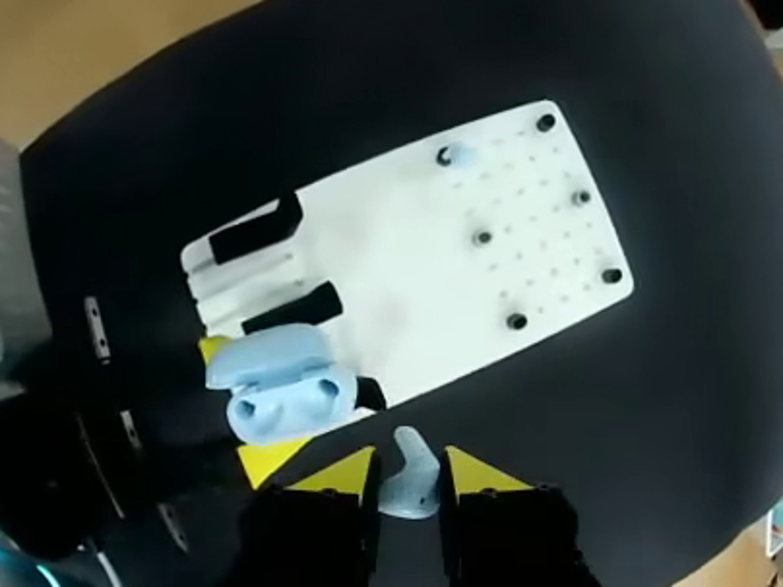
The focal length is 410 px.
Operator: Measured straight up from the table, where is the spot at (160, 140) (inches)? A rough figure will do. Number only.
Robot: 0
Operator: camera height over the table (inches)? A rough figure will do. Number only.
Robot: 11
